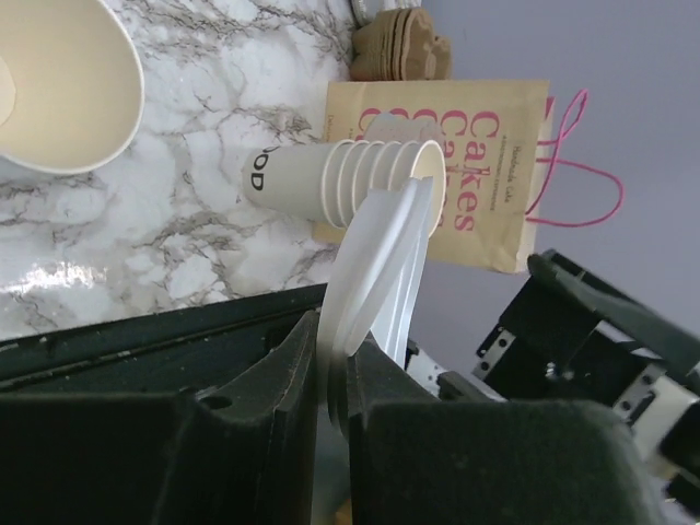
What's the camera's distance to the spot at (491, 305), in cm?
Its depth is about 78.8 cm.
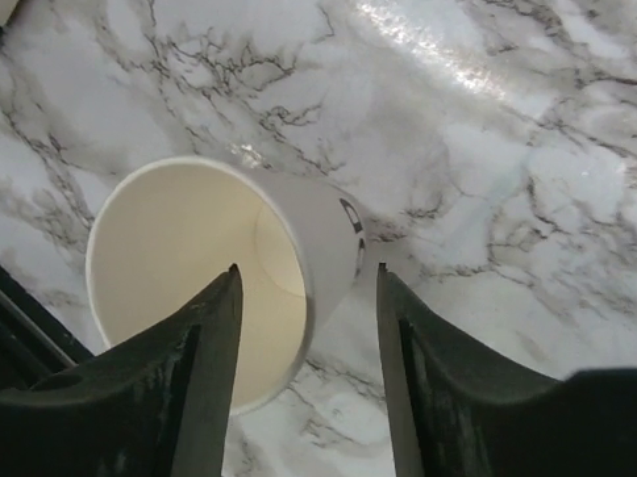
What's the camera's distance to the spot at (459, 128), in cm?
Its depth is about 23.9 cm.
